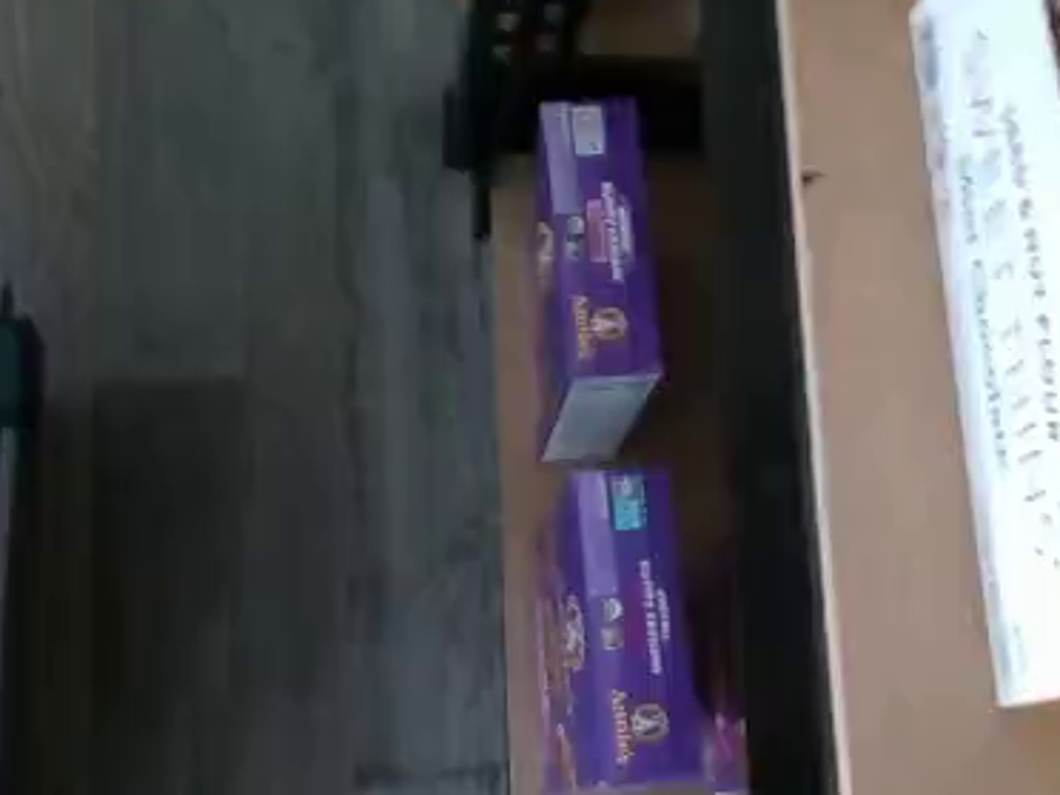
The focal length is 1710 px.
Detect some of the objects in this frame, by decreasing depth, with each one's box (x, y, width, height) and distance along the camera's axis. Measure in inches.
1. purple box: [539, 100, 122, 362]; 30.7 in
2. purple box: [539, 470, 168, 325]; 28.9 in

